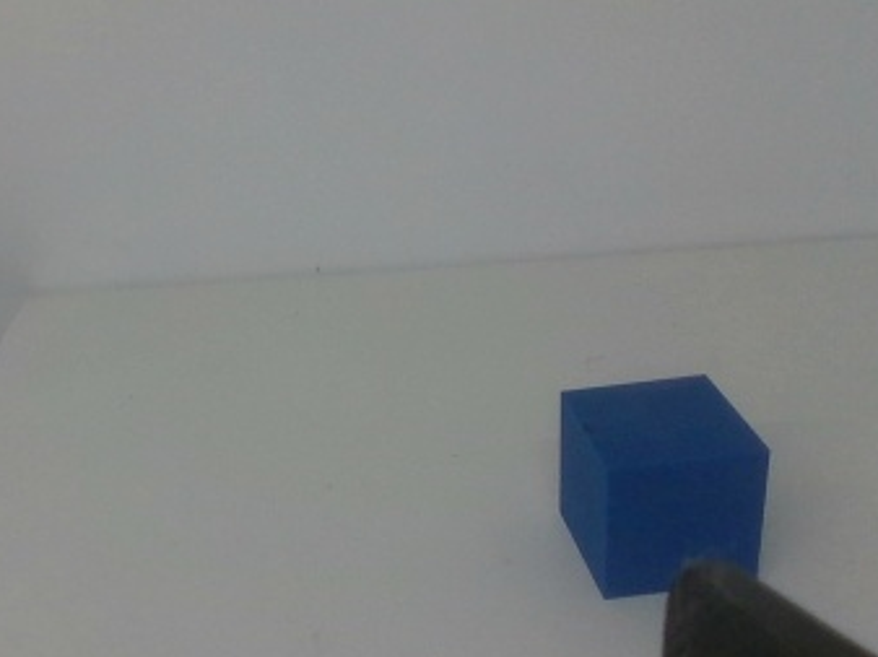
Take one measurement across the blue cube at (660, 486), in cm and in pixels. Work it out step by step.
Real size ≈ 7.2 cm
Endpoints: (558, 498), (767, 474)
Size in pixels = √((767 - 558)² + (498 - 474)²) = 210 px
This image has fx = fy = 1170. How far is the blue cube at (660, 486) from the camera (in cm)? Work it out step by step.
Distance from the camera = focal length · real size / size in pixels = 1170 · 7.2 / 210 = 40.1 cm
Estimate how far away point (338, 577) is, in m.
0.413
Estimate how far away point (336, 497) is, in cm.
45.7
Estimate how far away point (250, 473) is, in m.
0.479
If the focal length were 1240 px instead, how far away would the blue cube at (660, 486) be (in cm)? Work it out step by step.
Distance from the camera = focal length · real size / size in pixels = 1240 · 7.2 / 210 = 42.5 cm
